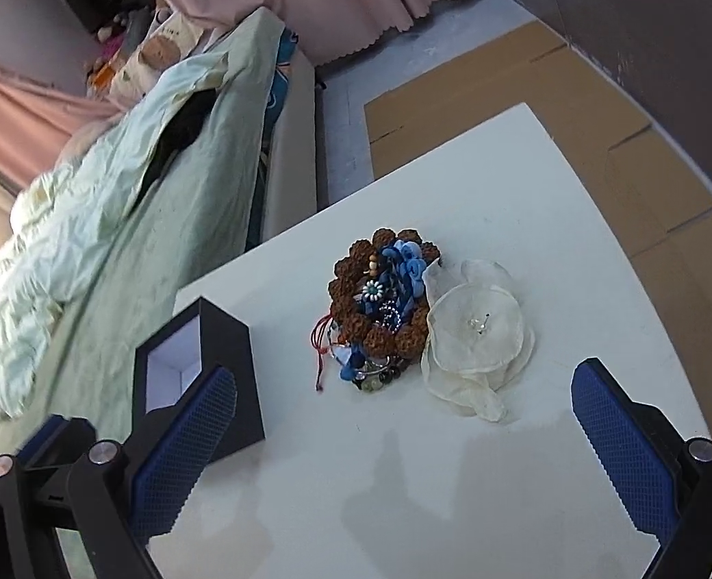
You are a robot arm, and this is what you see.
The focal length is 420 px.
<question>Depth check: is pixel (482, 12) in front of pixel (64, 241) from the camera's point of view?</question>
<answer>no</answer>
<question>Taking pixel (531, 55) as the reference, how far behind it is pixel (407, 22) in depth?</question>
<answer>by 38.3 centimeters</answer>
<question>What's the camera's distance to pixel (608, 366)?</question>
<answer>Estimated at 19.4 centimeters.</answer>
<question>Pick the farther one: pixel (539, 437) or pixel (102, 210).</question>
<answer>My answer is pixel (102, 210).</answer>
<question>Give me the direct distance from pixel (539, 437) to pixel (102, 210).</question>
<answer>Somewhere around 90.9 centimeters.</answer>
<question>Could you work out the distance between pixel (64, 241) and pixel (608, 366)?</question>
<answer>I get 113.2 centimeters.</answer>
